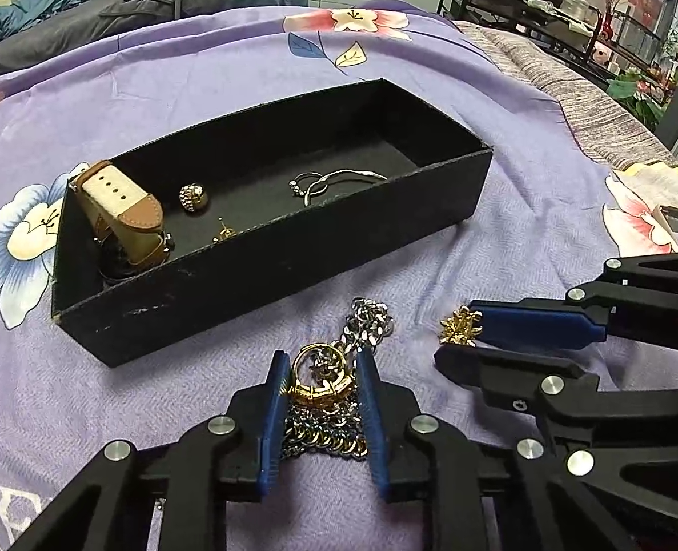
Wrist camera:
Depth reading at the surface at <409, 293> (mm)?
Answer:
150
Which is at a greater distance from the camera, the surface at <271, 124> or the surface at <258, 546>?
Answer:
surface at <271, 124>
Tell me the distance from the viewpoint to the surface at <572, 62>. Use mm.
Answer:
483
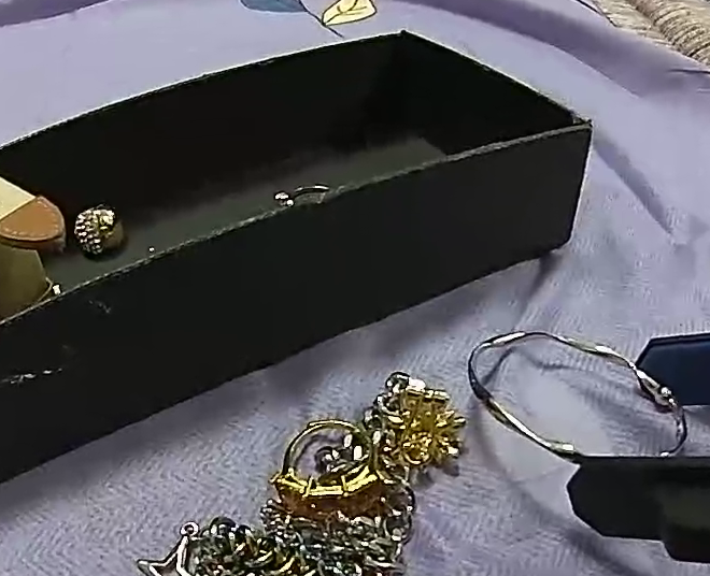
Depth reading at the surface at <573, 446> (mm)?
Answer:
149
Which is at a greater distance from the camera, the surface at <480, 200> or the surface at <119, 135>?
Answer:
surface at <119, 135>
Tell me the distance from the viewpoint to the surface at <552, 315>. Use mm.
Answer:
182
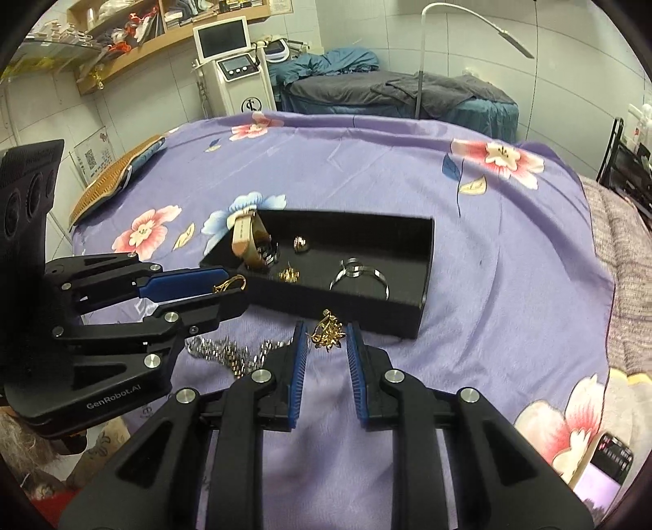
Depth reading at the surface at <315, 224> (mm)?
Answer:
248
Which is at a greater distance from the camera, the surface at <278, 54> or the surface at <337, 168>?
Answer:
surface at <278, 54>
Tell me the distance from the viewpoint to the surface at <409, 405>. Use mm.
Answer:
65
